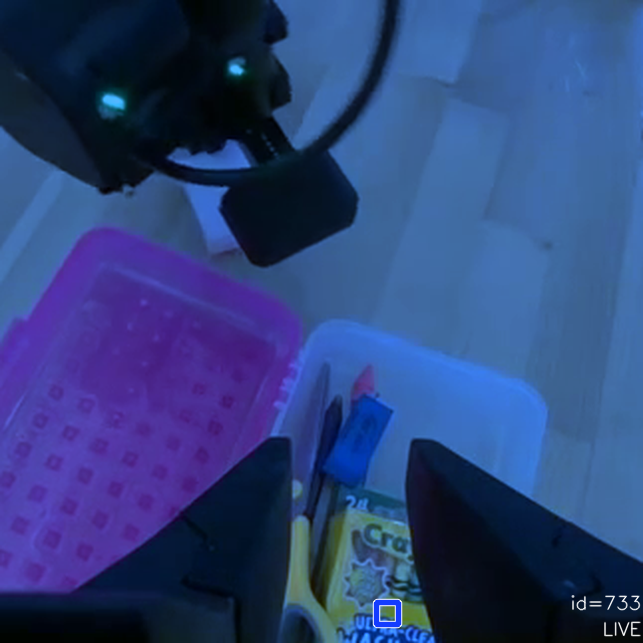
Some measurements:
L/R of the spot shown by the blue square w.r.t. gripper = right
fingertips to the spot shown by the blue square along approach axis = 0.134 m
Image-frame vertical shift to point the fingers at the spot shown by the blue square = down
